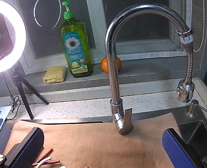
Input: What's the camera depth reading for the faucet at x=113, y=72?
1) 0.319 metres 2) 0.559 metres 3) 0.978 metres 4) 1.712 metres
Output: 1) 0.319 metres
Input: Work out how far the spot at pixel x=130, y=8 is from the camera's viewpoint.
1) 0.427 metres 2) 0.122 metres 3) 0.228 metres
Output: 3) 0.228 metres
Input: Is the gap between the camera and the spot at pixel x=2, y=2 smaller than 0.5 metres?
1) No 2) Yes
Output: 2) Yes
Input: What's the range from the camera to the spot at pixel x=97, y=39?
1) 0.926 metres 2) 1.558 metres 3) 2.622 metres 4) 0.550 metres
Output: 4) 0.550 metres
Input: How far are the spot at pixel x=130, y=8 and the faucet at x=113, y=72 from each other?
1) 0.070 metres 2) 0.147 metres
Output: 2) 0.147 metres
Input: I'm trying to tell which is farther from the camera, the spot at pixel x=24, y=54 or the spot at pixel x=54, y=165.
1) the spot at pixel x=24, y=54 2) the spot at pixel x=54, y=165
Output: 1) the spot at pixel x=24, y=54
